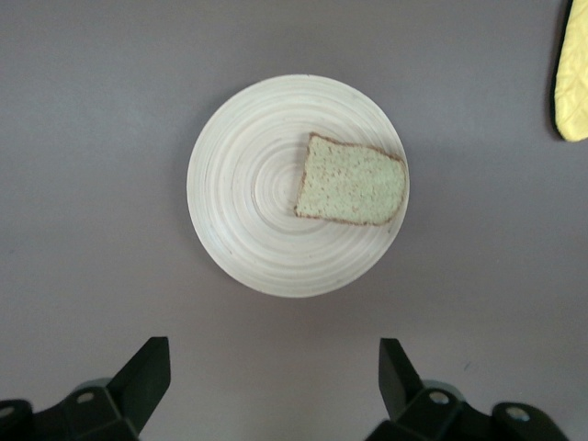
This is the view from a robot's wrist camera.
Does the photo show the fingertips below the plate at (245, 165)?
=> Yes.
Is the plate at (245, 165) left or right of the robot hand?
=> From what I can see, left.
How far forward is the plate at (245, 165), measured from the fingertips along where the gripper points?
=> About 13 inches, forward only.
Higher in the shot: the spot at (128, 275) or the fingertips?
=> In the shot, the spot at (128, 275) appears higher than the fingertips.
